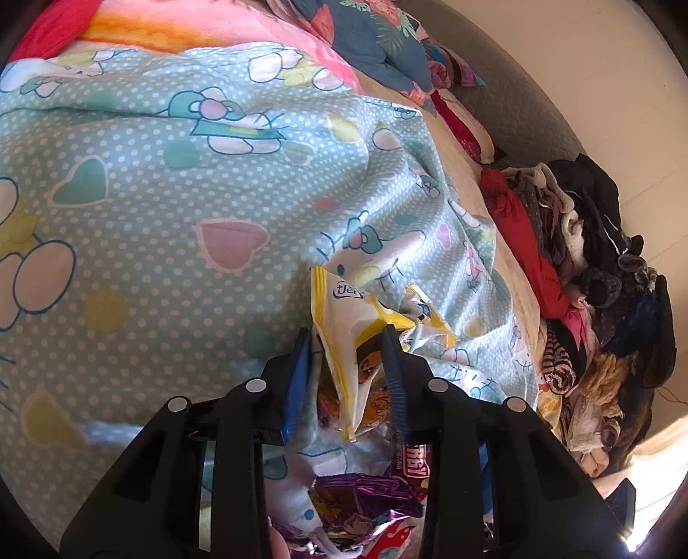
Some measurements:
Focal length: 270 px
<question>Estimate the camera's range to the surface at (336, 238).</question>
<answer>15.1 cm.</answer>
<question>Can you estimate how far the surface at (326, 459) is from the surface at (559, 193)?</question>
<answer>99.5 cm.</answer>
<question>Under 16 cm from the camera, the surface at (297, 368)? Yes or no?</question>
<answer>Yes.</answer>
